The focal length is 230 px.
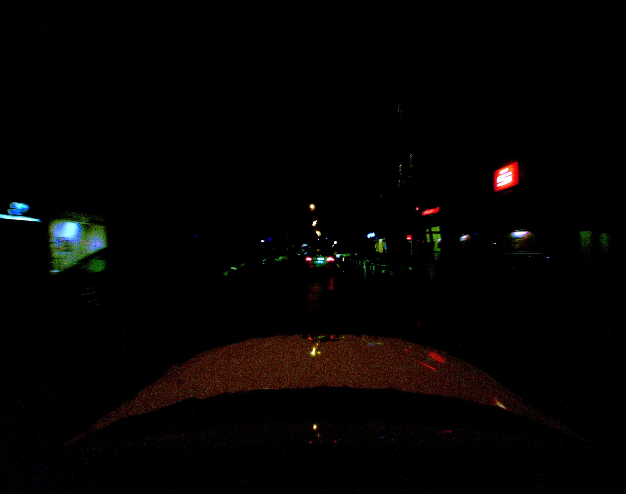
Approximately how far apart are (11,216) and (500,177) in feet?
53.4

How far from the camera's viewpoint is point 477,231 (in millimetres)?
10603

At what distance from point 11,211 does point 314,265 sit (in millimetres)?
13180

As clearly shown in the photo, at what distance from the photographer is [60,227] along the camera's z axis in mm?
8931

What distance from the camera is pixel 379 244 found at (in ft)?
138

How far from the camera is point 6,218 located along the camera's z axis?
22.3 ft

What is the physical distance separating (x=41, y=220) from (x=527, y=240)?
63.6 ft

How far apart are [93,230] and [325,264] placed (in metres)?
12.2

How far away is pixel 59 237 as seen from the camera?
28.5ft

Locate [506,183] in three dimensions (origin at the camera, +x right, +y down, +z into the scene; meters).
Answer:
(7.08, -2.31, 8.79)

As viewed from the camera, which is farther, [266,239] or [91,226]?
[266,239]

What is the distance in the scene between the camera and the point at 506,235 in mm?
11728

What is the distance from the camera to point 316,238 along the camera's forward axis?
16557 mm

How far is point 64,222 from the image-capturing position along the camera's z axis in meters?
8.94

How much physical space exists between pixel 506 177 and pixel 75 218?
55.9 ft

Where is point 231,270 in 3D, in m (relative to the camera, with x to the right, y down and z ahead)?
(-5.22, 1.49, 14.15)

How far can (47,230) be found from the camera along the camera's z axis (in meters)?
7.78

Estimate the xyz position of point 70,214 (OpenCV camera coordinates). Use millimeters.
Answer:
(-8926, -1118, 8453)

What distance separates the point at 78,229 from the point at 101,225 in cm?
74
